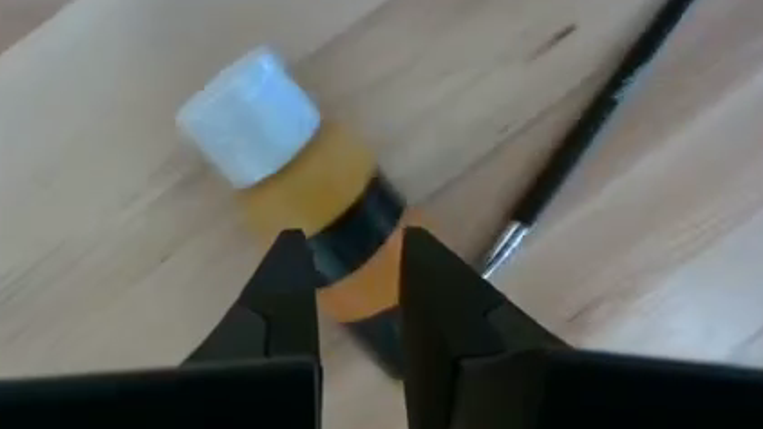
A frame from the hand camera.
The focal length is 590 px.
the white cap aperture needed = 3 centimeters
